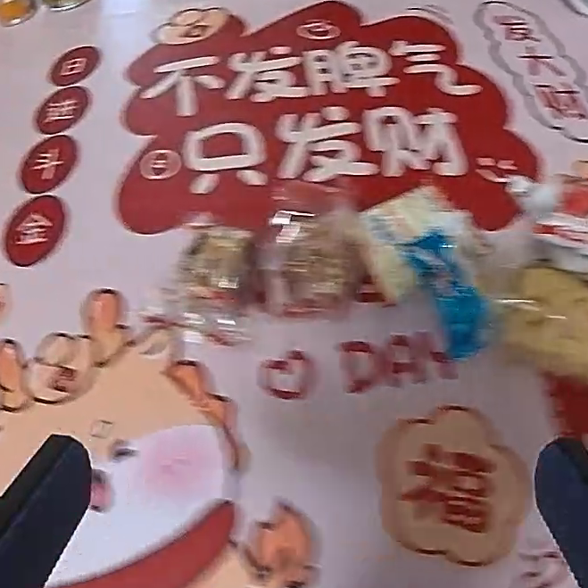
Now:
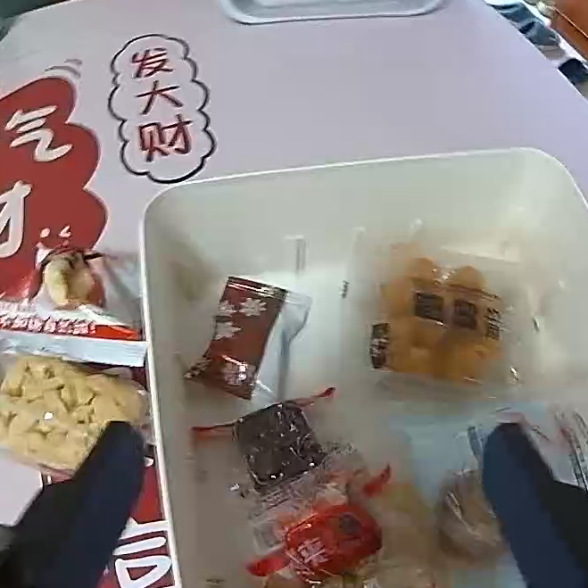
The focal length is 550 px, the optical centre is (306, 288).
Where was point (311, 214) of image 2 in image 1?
out of view
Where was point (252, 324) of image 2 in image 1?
out of view
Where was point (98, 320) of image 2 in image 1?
out of view
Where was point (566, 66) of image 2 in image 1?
out of view
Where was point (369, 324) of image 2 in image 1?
out of view
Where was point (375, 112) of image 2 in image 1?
out of view
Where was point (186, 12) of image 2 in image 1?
out of view
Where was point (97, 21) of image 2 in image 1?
out of view
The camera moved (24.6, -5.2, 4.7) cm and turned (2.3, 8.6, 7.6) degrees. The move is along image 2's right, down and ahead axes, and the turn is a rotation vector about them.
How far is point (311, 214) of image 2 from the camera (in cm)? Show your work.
In image 1: out of view, so can't triangulate
Estimated depth ≈ 30.6 cm
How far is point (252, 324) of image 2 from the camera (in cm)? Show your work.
In image 1: out of view, so can't triangulate
Estimated depth ≈ 30.6 cm
